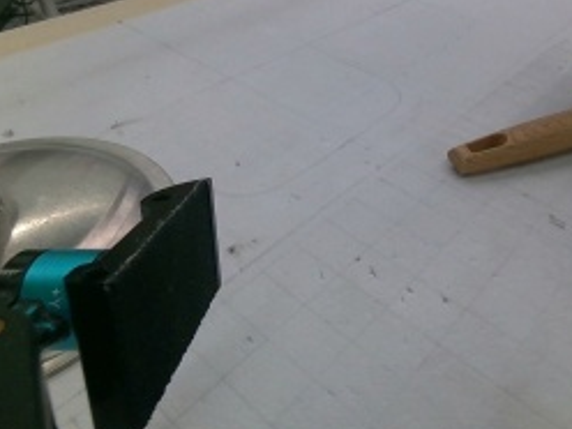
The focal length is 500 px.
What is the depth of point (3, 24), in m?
1.833
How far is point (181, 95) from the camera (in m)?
0.305
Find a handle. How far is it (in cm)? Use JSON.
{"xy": [563, 132], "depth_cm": 26.6}
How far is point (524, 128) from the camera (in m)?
0.263
